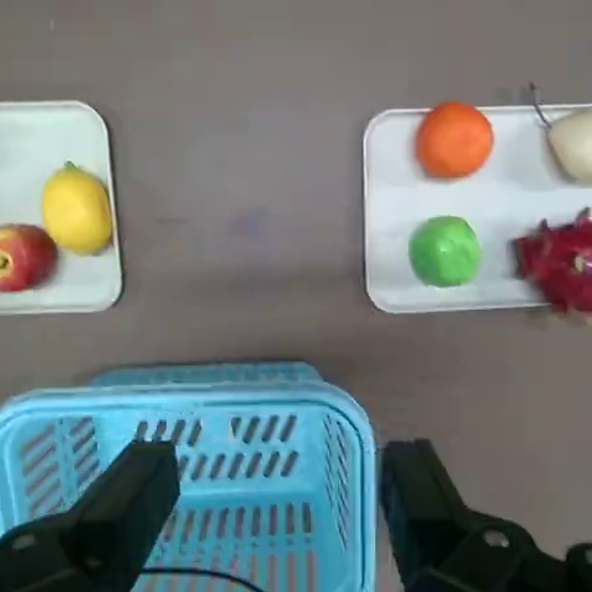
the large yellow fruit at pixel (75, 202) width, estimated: 0.061 m
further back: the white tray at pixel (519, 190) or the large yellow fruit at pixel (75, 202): the white tray
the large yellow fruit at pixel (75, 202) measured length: 0.090 m
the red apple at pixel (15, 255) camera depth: 0.466 m
